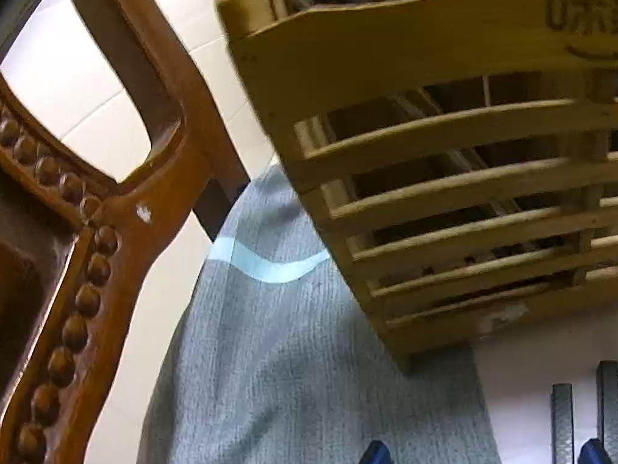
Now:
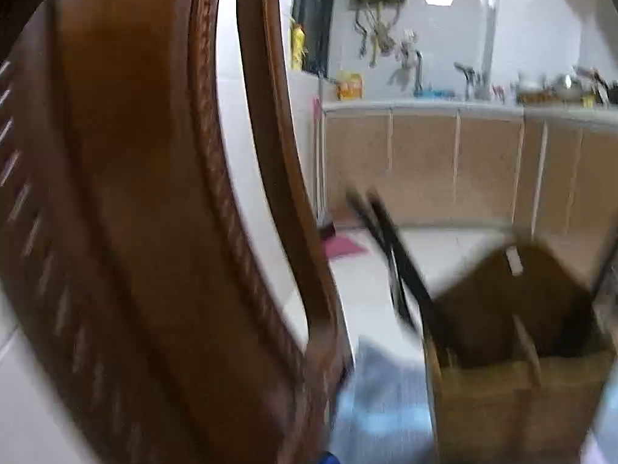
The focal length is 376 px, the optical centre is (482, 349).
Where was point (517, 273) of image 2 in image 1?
out of view
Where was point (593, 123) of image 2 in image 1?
out of view
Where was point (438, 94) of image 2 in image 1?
out of view
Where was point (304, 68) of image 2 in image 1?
out of view
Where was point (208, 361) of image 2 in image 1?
out of view
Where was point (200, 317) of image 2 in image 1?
out of view
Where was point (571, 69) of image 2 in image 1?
out of view
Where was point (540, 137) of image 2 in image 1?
out of view
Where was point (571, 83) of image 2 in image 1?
out of view
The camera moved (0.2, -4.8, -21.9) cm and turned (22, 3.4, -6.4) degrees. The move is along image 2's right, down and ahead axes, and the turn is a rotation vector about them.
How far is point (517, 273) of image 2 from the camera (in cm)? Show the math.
Same point in image 1: out of view, so can't triangulate
Depth ≈ 27.6 cm
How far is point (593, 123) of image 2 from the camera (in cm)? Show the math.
Same point in image 1: out of view, so can't triangulate
Depth ≈ 112.5 cm
